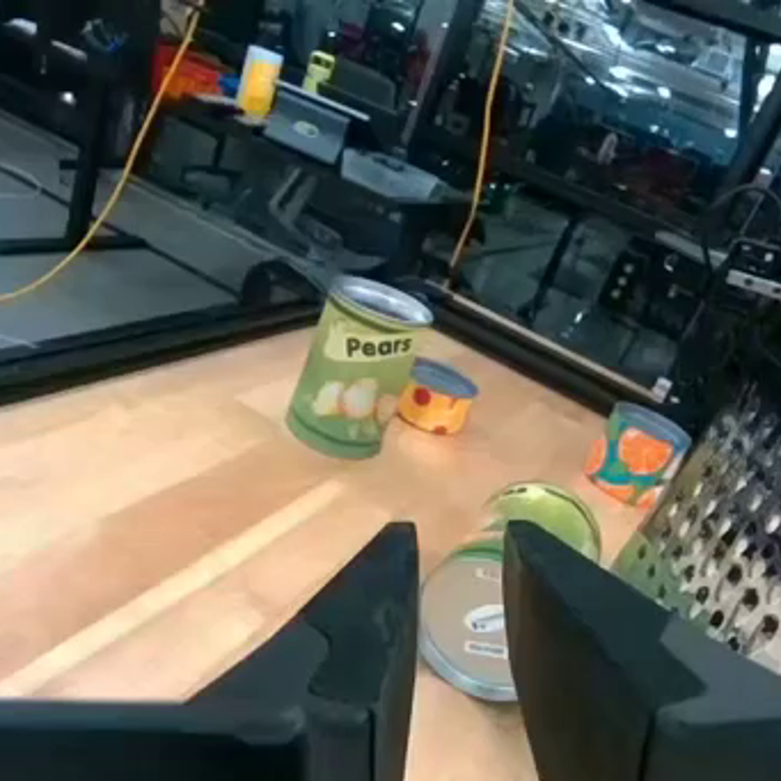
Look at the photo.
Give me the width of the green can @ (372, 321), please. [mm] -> 60 mm
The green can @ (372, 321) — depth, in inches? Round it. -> 17 in
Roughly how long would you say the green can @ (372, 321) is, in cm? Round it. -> 11 cm
